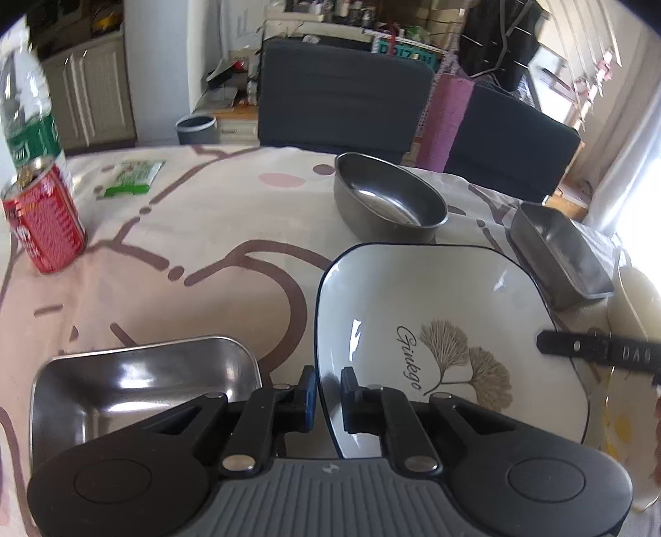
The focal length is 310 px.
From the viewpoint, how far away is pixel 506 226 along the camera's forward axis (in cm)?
32.4

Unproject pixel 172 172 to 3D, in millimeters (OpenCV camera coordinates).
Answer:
(-178, -147, 295)

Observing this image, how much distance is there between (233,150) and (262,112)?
35.5 centimetres

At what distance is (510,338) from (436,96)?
1.704m

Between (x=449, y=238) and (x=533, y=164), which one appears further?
(x=533, y=164)

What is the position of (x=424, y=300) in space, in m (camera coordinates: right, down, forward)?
(0.054, -0.001, 0.169)

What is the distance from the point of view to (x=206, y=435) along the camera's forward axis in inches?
2.70

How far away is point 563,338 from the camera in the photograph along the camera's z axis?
148 mm

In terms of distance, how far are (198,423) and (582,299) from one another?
320 mm

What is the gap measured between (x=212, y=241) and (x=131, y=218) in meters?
0.099

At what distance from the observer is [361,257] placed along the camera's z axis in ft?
0.501

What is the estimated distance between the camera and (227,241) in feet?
0.802

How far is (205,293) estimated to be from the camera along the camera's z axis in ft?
0.696

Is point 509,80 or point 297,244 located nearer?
point 297,244

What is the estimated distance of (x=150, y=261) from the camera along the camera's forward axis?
220mm

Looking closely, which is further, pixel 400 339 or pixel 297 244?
pixel 297 244

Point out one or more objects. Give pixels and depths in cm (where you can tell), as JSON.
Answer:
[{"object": "green packet", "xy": [132, 178], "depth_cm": 28.0}, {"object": "red can", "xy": [43, 221]}, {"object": "round steel bowl", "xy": [388, 203], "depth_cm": 28.8}, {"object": "water bottle", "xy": [27, 112]}, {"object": "white square plate", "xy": [434, 322], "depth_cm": 16.8}]

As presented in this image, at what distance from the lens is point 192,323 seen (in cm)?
19.7
